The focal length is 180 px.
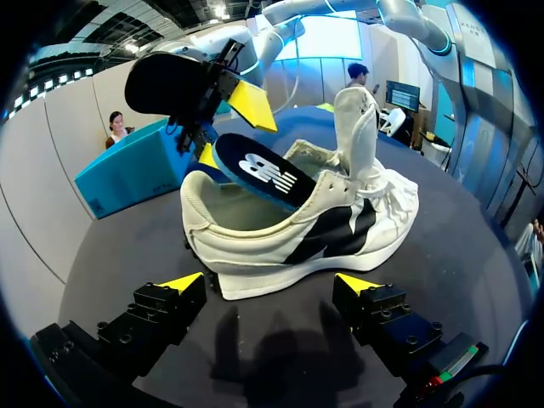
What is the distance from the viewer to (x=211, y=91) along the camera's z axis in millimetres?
141

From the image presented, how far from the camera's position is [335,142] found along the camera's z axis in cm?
44.9

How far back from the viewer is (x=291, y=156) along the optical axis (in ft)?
0.548

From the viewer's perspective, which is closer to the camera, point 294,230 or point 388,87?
point 294,230

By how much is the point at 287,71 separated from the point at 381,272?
2220 mm

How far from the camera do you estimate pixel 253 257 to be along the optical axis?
137 mm

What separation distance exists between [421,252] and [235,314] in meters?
0.241

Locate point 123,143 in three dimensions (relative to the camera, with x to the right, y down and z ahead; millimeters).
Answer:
(-582, -258, 499)

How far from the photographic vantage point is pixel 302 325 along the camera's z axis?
0.463 feet

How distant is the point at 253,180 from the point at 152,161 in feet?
1.015

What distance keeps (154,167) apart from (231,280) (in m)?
0.302

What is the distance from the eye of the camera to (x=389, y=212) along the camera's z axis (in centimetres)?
16.2

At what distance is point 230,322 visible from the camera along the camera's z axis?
15.0 cm

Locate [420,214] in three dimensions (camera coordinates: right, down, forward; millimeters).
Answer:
(242, 10, 216)

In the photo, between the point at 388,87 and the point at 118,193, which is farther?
the point at 388,87

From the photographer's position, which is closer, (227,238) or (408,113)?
(227,238)

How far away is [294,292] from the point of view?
170 millimetres

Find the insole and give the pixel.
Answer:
[256,170]
